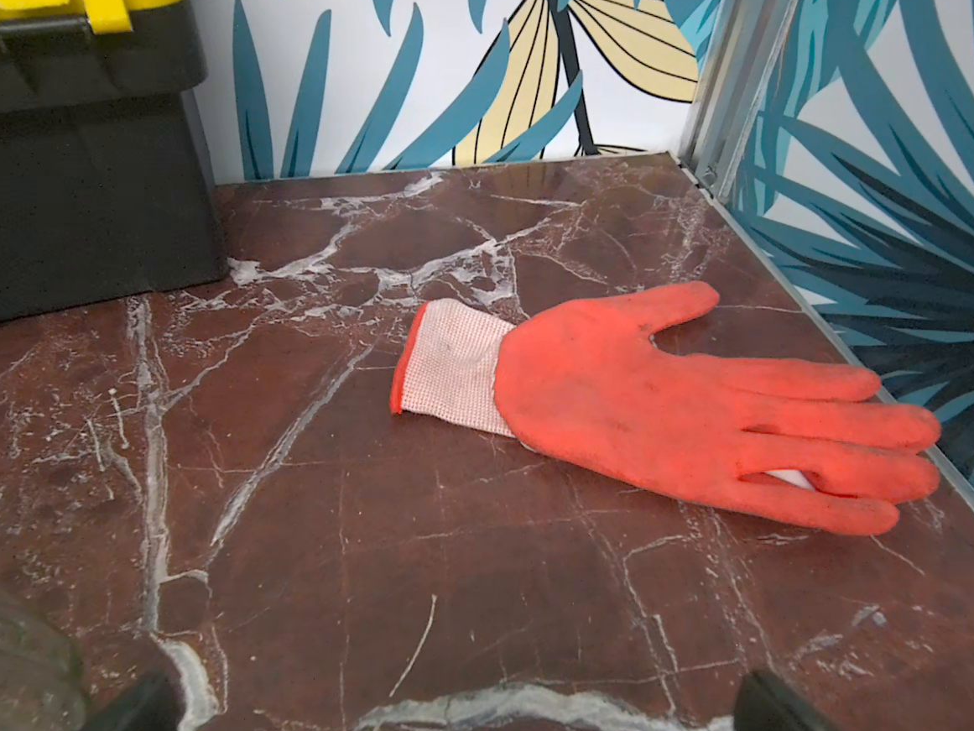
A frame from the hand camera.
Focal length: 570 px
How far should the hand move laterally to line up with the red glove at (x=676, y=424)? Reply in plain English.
The off-center distance of the red glove at (x=676, y=424) from the gripper centerline is 9.5 centimetres to the right.

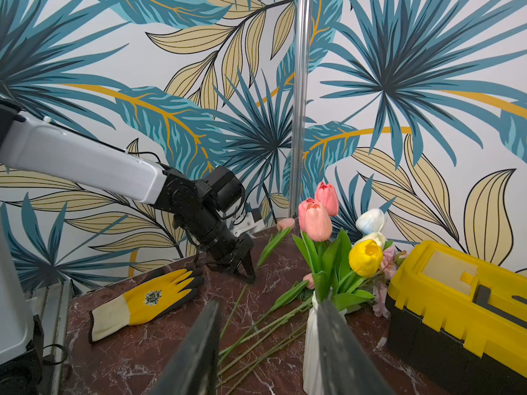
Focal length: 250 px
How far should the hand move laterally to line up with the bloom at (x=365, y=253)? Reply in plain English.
The off-center distance of the bloom at (x=365, y=253) from the gripper centerline is 10.5 centimetres to the right.

